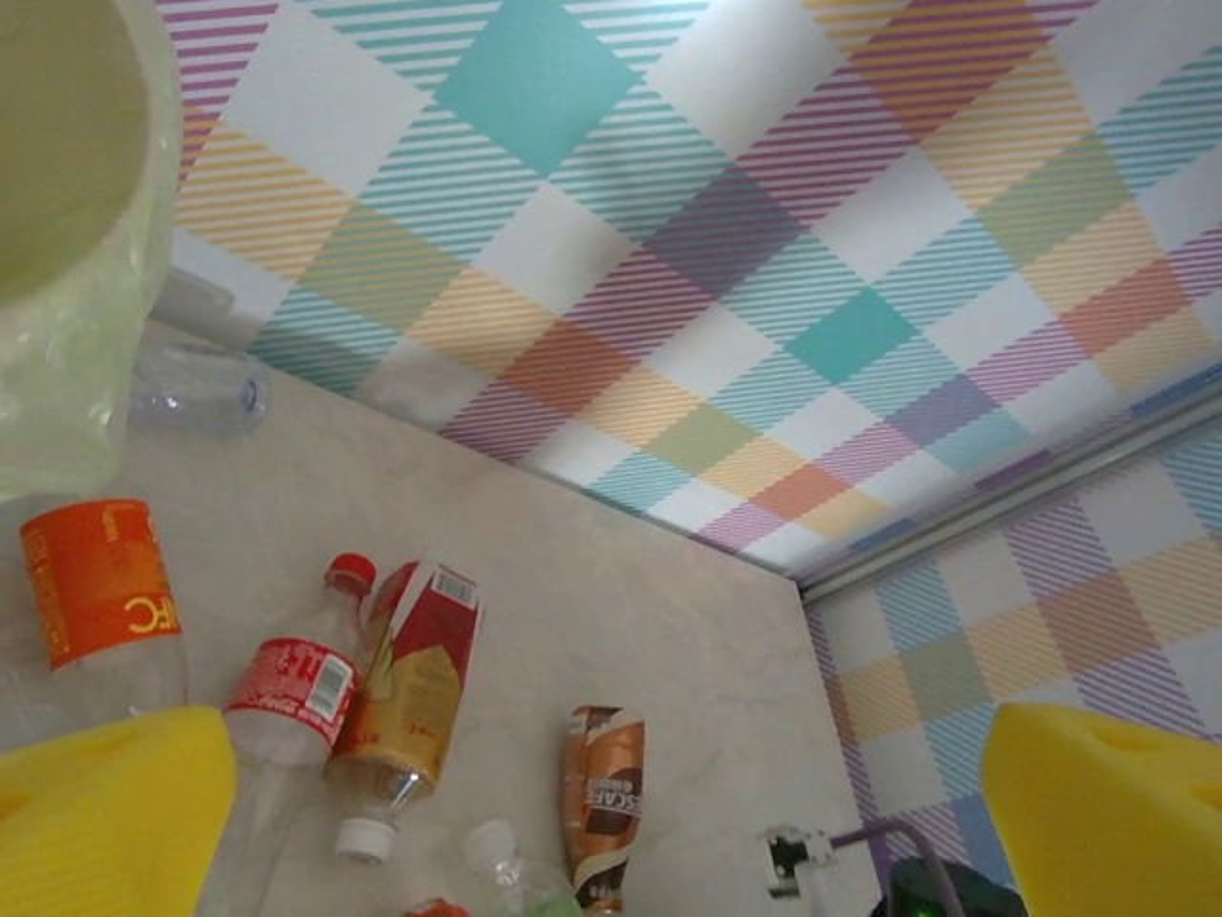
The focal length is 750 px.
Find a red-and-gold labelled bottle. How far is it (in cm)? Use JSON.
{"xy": [411, 679], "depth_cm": 45.6}
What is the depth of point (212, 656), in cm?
44.3
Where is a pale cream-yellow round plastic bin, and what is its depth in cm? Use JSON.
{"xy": [67, 287], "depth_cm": 17.3}
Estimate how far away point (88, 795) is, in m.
0.068
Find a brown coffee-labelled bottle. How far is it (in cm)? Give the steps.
Location: (602, 774)
Opposite edges: (560, 809), (640, 813)
Size in pixels = sqrt((640 - 560)**2 + (813 - 809)**2) = 80 px
Physical size ~ 5.8 cm
Distance from the camera = focal length * physical size / size in pixels = 750 * 5.8 / 80 = 54.4 cm
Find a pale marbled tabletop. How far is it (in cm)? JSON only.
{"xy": [650, 593], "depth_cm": 77.2}
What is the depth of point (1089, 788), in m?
0.075
